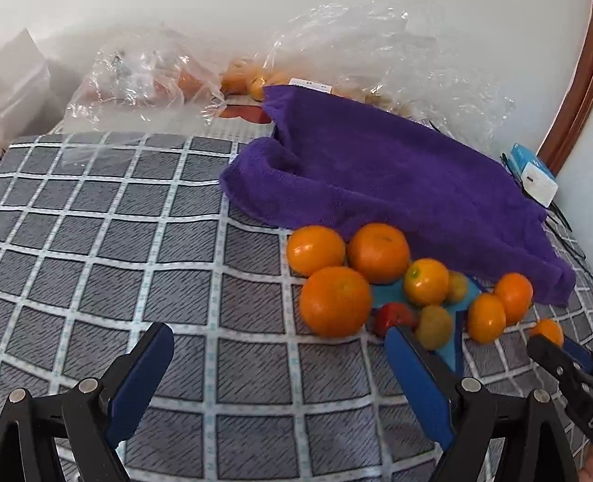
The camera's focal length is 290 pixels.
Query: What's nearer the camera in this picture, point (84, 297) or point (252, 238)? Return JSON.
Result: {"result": "point (84, 297)"}
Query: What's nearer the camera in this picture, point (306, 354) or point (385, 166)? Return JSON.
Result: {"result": "point (306, 354)"}
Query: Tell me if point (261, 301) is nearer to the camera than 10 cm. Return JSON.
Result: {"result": false}
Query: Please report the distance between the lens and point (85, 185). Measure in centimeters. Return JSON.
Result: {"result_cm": 17.8}
